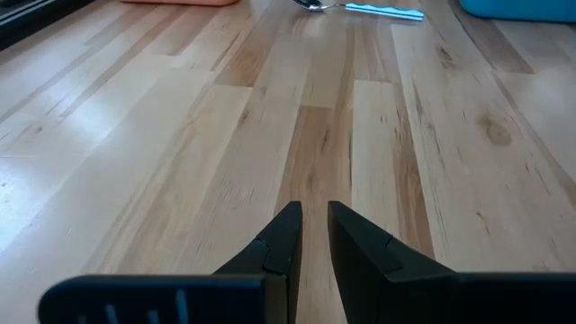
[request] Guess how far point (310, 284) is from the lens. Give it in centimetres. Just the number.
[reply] 14.0
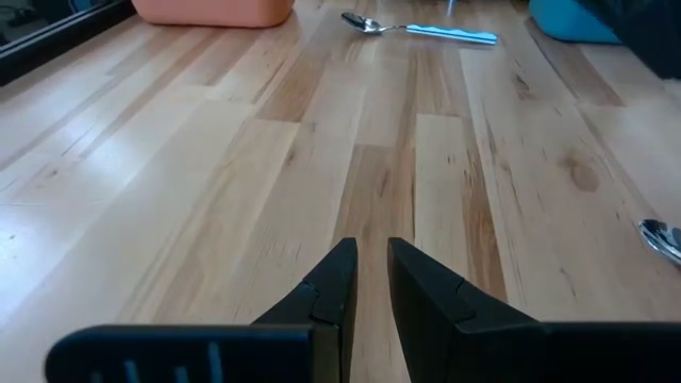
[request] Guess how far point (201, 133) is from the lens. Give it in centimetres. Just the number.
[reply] 25.5
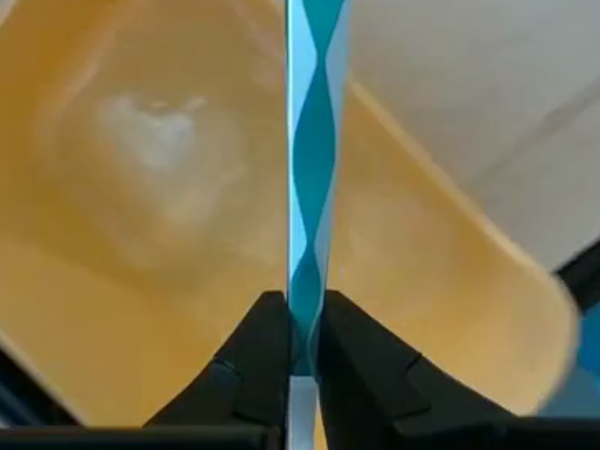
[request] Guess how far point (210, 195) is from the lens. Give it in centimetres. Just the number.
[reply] 22.6
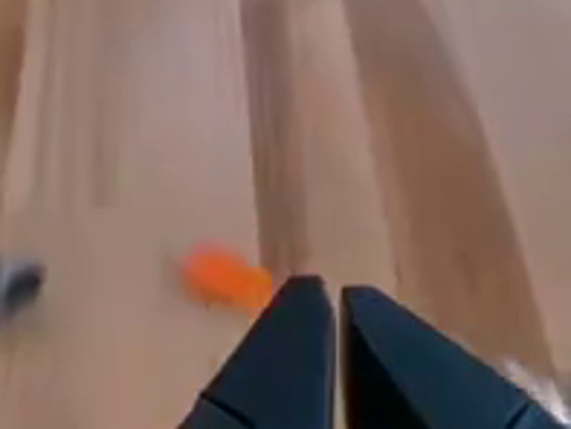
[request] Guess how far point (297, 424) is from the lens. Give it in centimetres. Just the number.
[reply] 7.0
